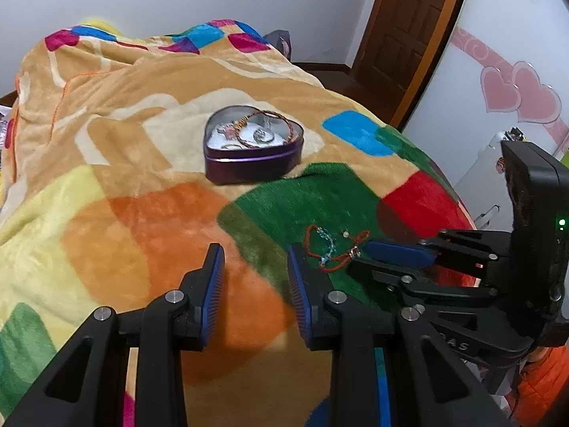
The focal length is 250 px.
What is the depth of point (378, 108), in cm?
169.9
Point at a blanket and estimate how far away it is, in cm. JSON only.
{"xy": [117, 179], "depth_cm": 17.0}
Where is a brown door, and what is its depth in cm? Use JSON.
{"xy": [408, 12], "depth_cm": 121.6}
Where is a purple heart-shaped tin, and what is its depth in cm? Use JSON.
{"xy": [253, 155], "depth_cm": 20.5}
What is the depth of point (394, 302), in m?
0.15
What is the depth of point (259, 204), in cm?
20.7
